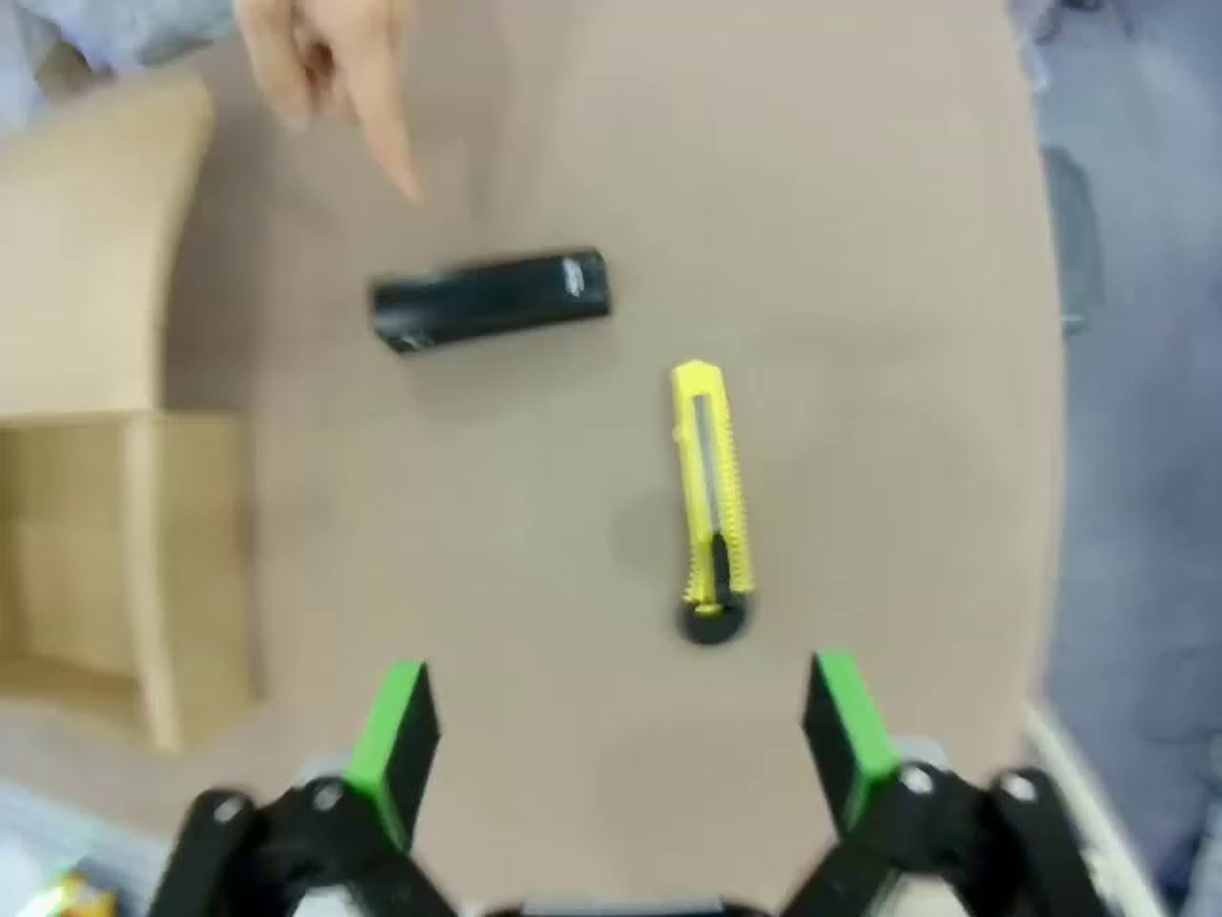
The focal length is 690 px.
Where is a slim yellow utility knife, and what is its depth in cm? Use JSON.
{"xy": [718, 581], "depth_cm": 35.3}
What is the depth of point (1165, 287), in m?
1.11
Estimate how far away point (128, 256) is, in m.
0.29
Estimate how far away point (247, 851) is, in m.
0.09
